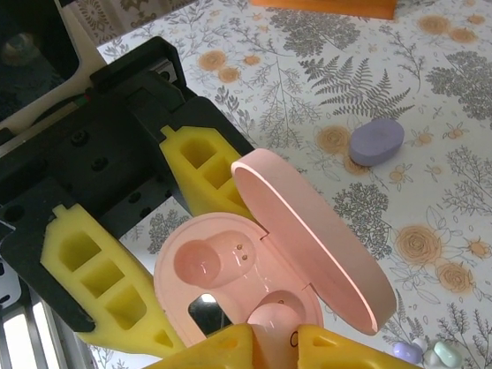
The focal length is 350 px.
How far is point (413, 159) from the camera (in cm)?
36.9
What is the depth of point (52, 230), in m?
0.104
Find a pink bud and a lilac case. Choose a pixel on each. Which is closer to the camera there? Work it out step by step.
Pink bud: at (272, 325), depth ≈ 8.6 cm
Lilac case: at (376, 141), depth ≈ 35.4 cm
Depths: 8.6 < 35.4
Answer: pink bud
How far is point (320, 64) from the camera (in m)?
0.452
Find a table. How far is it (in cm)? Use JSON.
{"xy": [480, 115], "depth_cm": 38.7}
